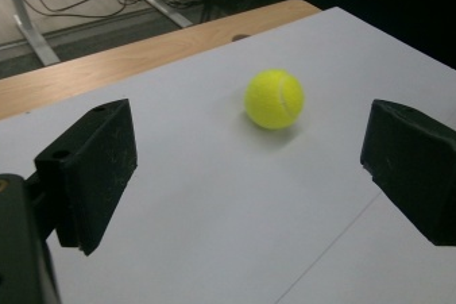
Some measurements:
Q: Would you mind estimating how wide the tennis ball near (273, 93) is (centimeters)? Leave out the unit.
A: 6.4
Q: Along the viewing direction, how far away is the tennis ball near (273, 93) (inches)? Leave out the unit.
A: 11.9
